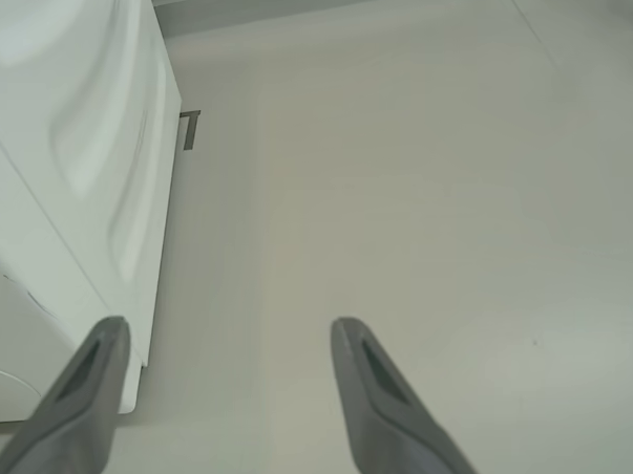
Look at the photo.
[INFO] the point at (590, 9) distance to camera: 83.8 cm
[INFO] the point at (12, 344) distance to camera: 29.4 cm
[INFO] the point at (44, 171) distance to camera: 29.2 cm
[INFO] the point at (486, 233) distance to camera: 55.1 cm
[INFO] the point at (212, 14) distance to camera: 103.4 cm
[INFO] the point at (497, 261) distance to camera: 52.4 cm
